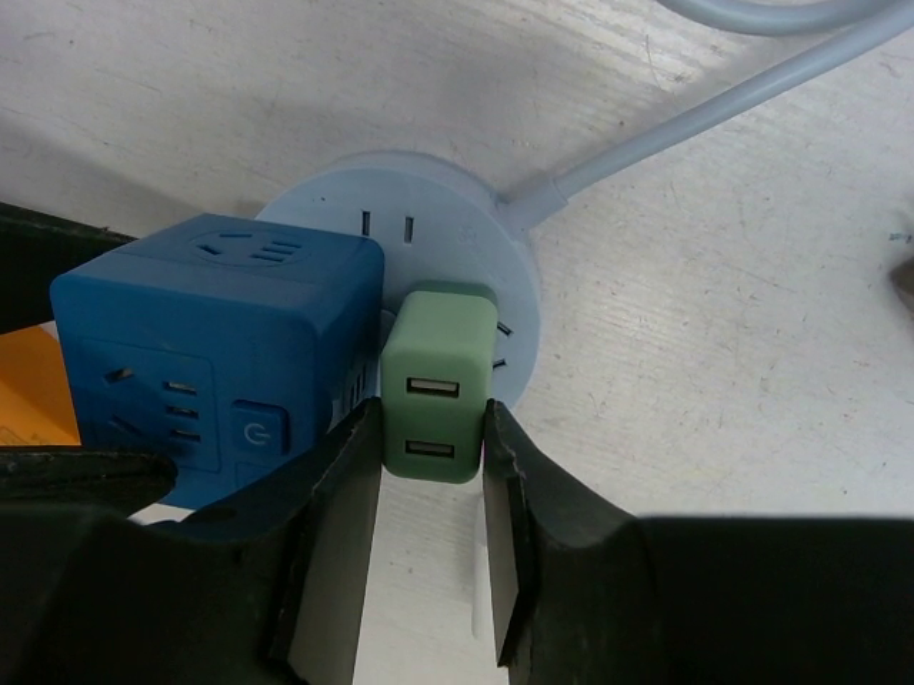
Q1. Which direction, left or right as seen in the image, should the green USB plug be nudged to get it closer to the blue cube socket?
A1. left

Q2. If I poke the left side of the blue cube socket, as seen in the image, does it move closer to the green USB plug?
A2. yes

